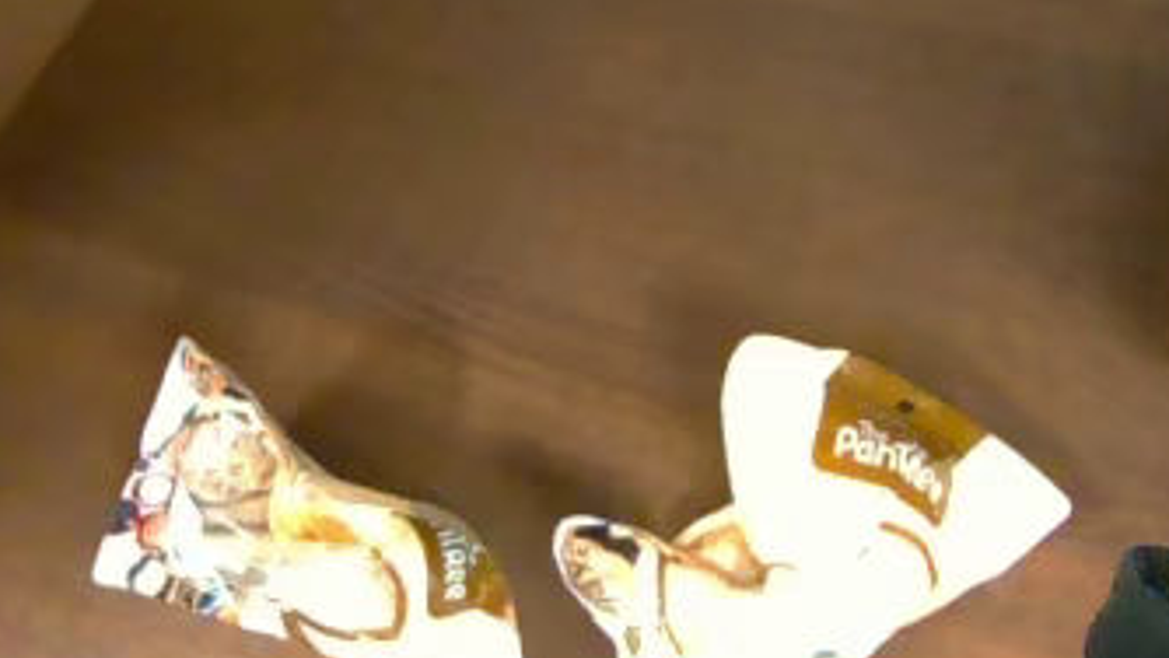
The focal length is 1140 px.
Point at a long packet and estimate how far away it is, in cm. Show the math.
Location: (306, 558)
Edges: (138, 460), (513, 606)
Apparent size = √((513 - 138)² + (606 - 460)²) = 402 px
Real size ≈ 18.1 cm
Depth = focal length · real size / apparent size = 1140 · 18.1 / 402 = 51.3 cm
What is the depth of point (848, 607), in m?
0.461
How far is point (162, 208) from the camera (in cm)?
65.6
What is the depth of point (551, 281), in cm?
59.4
